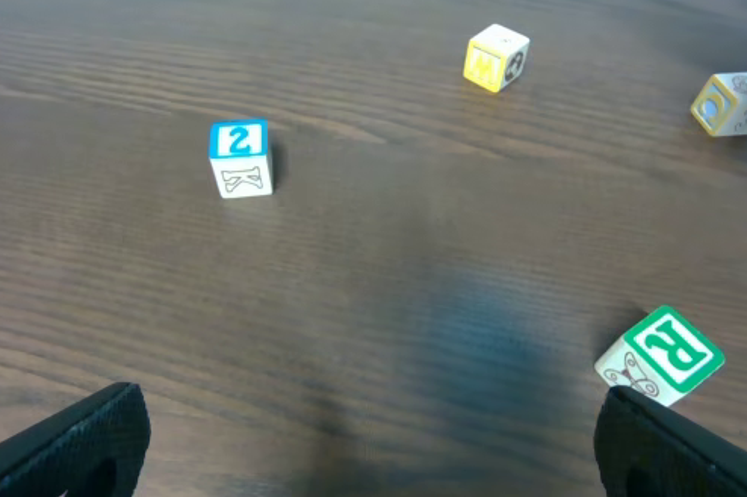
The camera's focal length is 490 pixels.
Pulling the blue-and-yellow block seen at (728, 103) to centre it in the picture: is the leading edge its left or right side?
left
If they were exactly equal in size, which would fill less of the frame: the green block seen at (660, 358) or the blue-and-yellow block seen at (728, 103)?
the blue-and-yellow block
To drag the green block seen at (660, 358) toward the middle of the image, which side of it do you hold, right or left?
left
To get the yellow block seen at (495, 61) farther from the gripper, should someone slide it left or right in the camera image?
right
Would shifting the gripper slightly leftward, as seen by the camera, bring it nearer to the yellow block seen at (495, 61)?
no
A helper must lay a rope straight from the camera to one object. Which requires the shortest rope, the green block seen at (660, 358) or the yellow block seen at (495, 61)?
the green block
